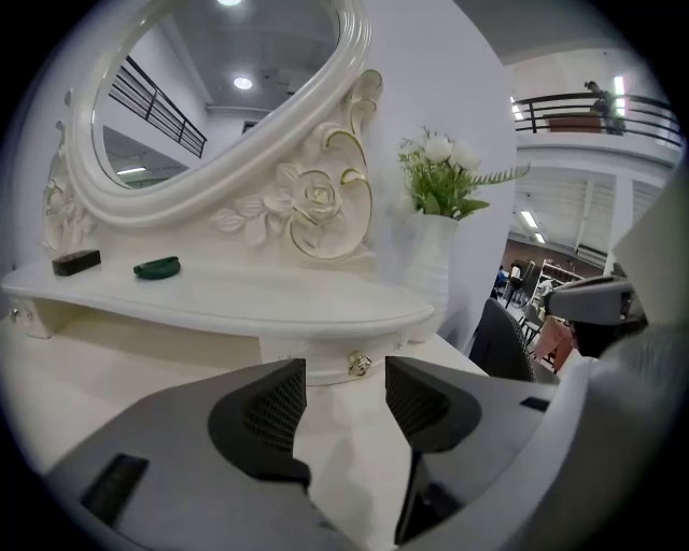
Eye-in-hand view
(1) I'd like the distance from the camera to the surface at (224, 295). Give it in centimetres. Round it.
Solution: 12
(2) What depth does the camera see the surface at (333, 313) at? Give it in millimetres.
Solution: 130
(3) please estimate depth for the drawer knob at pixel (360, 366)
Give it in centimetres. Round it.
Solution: 14
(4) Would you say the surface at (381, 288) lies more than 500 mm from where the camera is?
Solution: No.
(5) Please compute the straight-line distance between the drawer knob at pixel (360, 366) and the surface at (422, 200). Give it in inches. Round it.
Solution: 9
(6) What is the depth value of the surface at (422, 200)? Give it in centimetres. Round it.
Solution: 22
